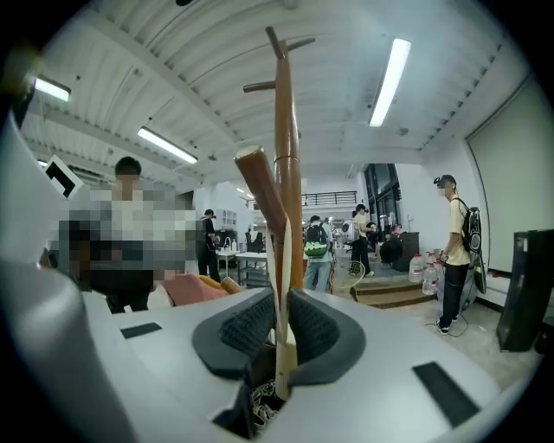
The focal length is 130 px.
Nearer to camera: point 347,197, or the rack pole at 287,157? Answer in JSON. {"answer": "rack pole at 287,157"}
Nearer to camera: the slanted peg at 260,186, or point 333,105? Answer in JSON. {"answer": "slanted peg at 260,186"}
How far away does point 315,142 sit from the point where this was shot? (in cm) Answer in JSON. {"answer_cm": 259.7}
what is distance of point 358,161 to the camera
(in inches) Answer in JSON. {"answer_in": 105.6}
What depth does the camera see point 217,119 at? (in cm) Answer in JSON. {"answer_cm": 178.9}
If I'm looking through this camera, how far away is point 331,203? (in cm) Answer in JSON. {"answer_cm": 456.0}
